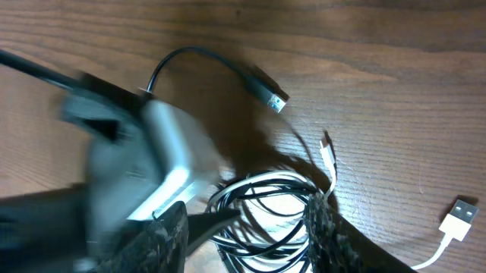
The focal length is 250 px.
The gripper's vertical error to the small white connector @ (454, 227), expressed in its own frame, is 0.065 meters down.
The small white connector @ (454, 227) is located 0.181 meters from the end effector's fingertips.
